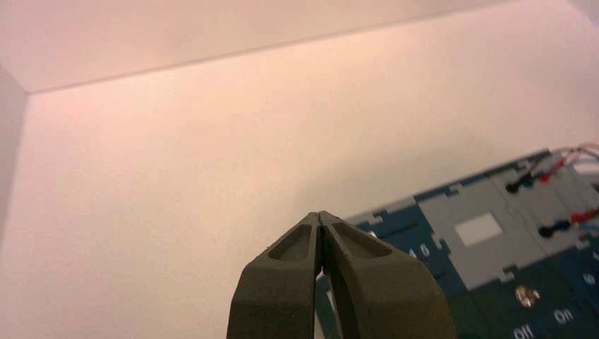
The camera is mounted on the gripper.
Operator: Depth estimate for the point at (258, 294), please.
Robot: Roughly 7.2 cm.
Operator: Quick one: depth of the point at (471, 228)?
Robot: Roughly 33.2 cm.
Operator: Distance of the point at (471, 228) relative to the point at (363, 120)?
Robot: Roughly 24.8 cm.
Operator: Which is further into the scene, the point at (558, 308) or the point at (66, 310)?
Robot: The point at (66, 310).
